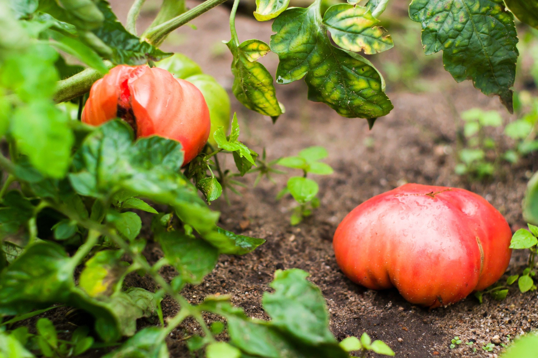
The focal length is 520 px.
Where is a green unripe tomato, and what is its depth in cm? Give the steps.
Pixel: (205, 87)
Opposite edges: (174, 54), (228, 126)
Apparent span = sqrt((228 - 174)^2 + (126 - 54)^2) = 90 px
True span ≈ 7.1 cm
Distance from the camera = focal length * true span / apparent span = 520 * 7.1 / 90 = 41.0 cm
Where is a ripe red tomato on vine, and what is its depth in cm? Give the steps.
Pixel: (151, 106)
Opposite edges: (91, 86), (210, 125)
Apparent span = sqrt((210 - 91)^2 + (125 - 86)^2) = 125 px
True span ≈ 7.8 cm
Distance from the camera = focal length * true span / apparent span = 520 * 7.8 / 125 = 32.4 cm
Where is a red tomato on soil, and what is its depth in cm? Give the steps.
Pixel: (424, 243)
Opposite edges: (332, 242), (508, 245)
Apparent span = sqrt((508 - 332)^2 + (245 - 242)^2) = 176 px
True span ≈ 11.7 cm
Distance from the camera = focal length * true span / apparent span = 520 * 11.7 / 176 = 34.6 cm
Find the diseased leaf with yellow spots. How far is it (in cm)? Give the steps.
Pixel: (253, 79)
Opposite edges: (232, 38), (273, 120)
Apparent span = sqrt((273 - 232)^2 + (120 - 38)^2) = 92 px
True span ≈ 6.3 cm
Distance from the camera = focal length * true span / apparent span = 520 * 6.3 / 92 = 35.6 cm
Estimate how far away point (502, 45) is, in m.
0.349
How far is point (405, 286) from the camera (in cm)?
34.2
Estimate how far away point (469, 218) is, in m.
0.354
